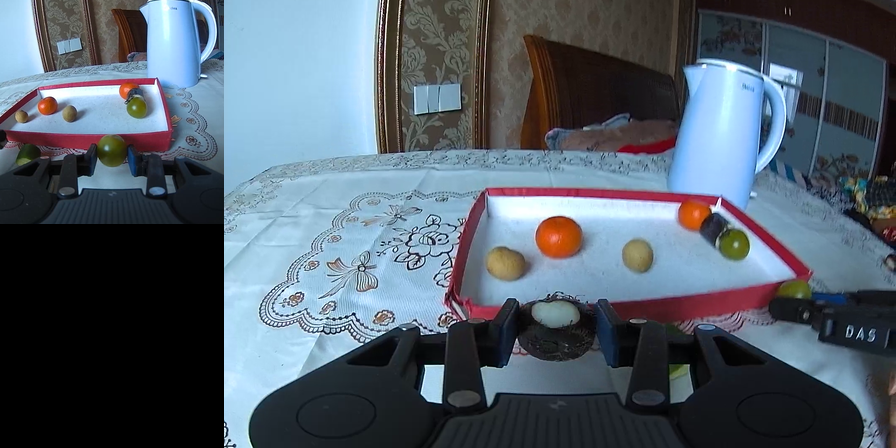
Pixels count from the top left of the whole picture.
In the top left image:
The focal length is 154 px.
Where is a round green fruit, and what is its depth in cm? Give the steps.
Pixel: (112, 150)
Edges: (112, 134), (112, 167)
Size in pixels = 167 - 134 = 33 px
Actual size ≈ 2.9 cm
Distance = focal length * actual size / size in pixels = 154 * 2.9 / 33 = 13.5 cm
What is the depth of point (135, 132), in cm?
22.6
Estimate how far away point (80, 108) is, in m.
0.313
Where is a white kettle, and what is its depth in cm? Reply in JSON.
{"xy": [174, 47], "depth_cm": 32.4}
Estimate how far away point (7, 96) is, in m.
0.495
